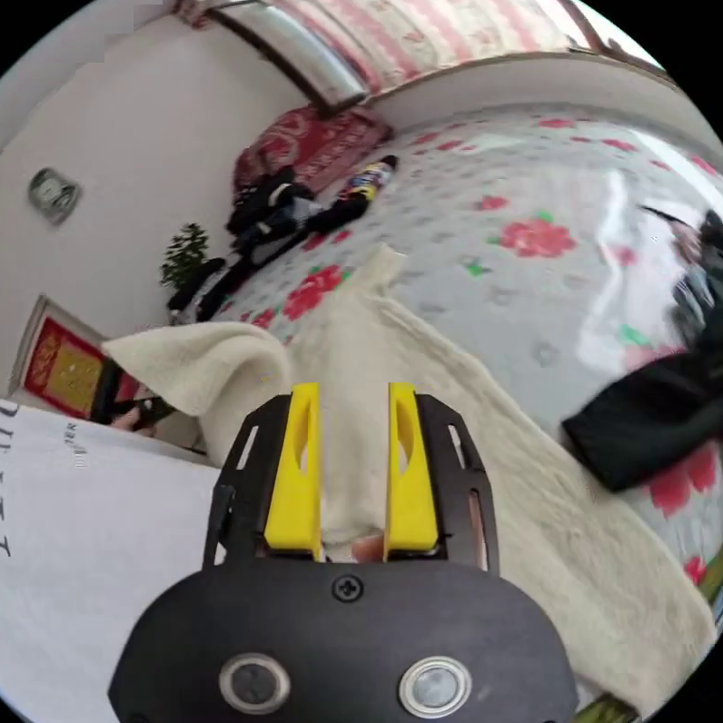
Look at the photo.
Find the depth of the sweater at pixel (528, 482). In centimeters, please. Answer: 23 centimetres
Find the depth of the point at (355, 197). In centimeters, please. Answer: 89 centimetres
Find the depth of the point at (398, 222). In centimeters, please. Answer: 71 centimetres
Find the depth of the point at (504, 192). In centimeters, please. Answer: 55 centimetres
Find the depth of the point at (340, 232). In centimeters, please. Answer: 89 centimetres
Find the depth of the point at (249, 247). In centimeters, please. Answer: 111 centimetres
